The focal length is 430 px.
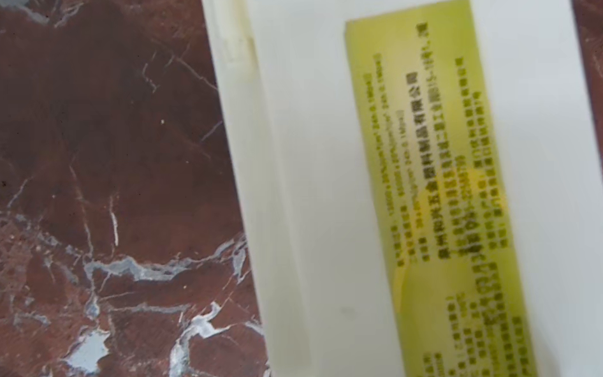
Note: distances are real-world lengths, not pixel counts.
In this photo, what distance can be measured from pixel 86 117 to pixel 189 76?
0.05 metres

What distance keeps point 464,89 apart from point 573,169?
0.03 metres

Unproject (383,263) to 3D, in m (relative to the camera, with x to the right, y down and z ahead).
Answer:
(0.020, 0.016, 0.098)

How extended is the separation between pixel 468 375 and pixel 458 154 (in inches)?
1.88

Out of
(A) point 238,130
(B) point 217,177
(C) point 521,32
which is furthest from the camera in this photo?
(B) point 217,177

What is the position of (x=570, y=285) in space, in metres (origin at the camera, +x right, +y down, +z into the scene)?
(0.062, 0.021, 0.091)

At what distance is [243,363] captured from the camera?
0.650 feet

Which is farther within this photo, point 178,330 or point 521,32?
point 178,330

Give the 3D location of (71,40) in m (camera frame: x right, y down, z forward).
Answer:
(-0.099, -0.062, 0.208)

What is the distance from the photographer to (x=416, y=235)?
0.10 metres

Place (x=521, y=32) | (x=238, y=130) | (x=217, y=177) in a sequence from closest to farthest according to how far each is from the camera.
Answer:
(x=521, y=32) → (x=238, y=130) → (x=217, y=177)

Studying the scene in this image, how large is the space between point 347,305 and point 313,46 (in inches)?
2.24

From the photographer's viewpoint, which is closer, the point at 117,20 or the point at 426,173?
the point at 426,173

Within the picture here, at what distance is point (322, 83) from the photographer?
0.10 meters

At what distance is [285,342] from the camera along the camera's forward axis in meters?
0.11

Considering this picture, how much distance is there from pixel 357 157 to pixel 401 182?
0.038 ft

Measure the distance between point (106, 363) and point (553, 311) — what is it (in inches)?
7.46

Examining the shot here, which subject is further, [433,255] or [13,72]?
[13,72]

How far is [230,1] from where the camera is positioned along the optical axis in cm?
10.5

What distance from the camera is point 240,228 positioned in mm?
197

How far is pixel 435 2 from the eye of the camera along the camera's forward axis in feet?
0.31

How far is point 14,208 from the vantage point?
21.4 centimetres

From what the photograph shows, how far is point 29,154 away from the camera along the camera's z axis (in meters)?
0.21
